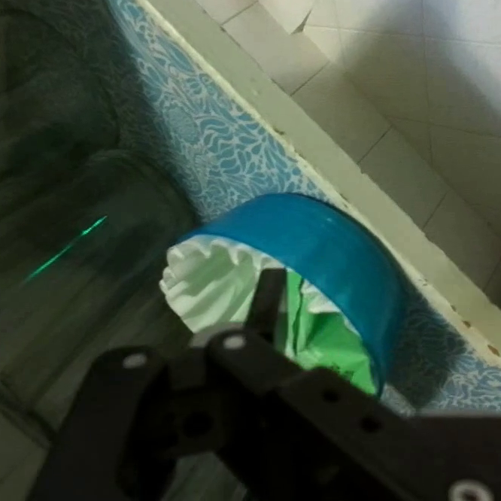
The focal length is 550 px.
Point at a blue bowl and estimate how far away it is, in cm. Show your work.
Pixel: (286, 225)
Endpoints: (239, 205), (399, 330)
Size in pixels = √((399 - 239)² + (330 - 205)²) = 203 px
Real size ≈ 9.1 cm
Depth = focal length × real size / size in pixels = 550 × 9.1 / 203 = 24.7 cm
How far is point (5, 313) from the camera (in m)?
0.281
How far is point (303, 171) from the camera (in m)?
0.248
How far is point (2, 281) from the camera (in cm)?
28.4
